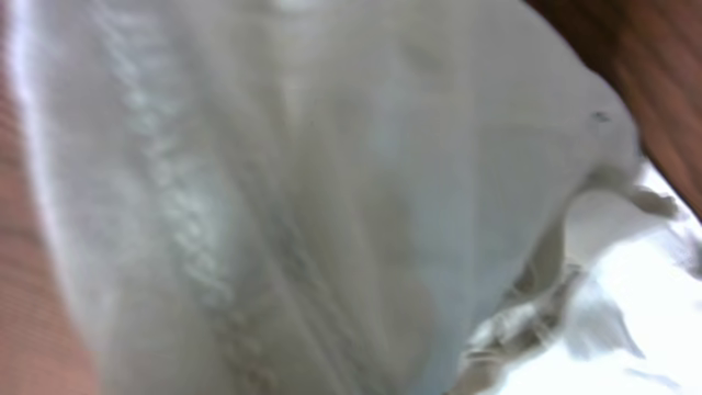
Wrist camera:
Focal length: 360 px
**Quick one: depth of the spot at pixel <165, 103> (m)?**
0.184

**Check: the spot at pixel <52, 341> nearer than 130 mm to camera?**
No.

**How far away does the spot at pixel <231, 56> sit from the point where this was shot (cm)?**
17.5

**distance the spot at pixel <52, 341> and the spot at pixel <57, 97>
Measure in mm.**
168

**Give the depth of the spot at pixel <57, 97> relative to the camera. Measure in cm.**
17.8

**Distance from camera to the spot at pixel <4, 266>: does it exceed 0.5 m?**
No.

